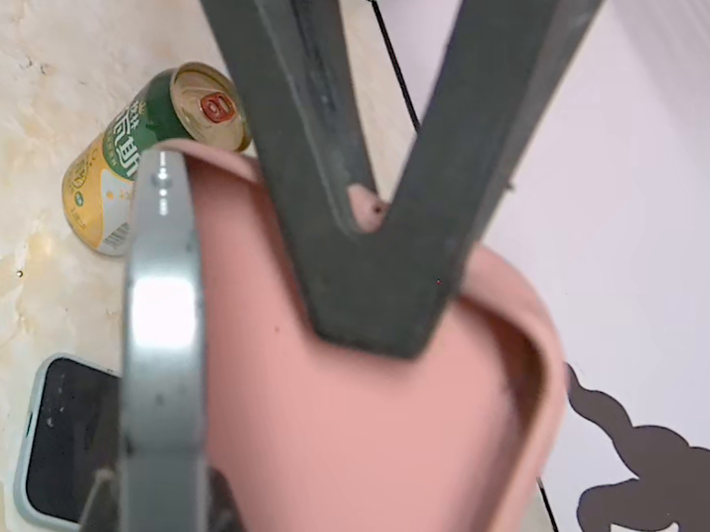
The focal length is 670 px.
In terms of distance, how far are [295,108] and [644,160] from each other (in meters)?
0.658

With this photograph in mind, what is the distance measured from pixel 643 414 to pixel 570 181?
0.649ft

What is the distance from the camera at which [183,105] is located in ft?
1.047

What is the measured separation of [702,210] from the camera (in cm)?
66.8

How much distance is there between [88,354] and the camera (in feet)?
1.169

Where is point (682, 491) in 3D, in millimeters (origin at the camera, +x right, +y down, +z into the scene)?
(236, 153, 658)

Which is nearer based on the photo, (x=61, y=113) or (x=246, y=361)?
(x=246, y=361)

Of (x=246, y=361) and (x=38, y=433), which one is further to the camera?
(x=38, y=433)

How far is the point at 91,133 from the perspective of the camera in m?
0.412

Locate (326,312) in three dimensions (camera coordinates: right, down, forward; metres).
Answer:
(-0.005, 0.006, 0.101)

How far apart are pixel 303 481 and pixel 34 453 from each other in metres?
0.243

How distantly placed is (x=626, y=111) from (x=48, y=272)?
0.565 m

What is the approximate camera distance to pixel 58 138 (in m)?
0.387

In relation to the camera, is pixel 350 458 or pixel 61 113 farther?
pixel 61 113

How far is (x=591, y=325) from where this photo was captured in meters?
0.708

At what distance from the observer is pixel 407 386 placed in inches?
4.09

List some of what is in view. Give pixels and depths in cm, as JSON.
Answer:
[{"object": "phone", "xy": [74, 444], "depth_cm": 32.3}, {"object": "open case", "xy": [368, 469], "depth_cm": 10.8}]

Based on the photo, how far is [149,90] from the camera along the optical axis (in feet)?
1.054
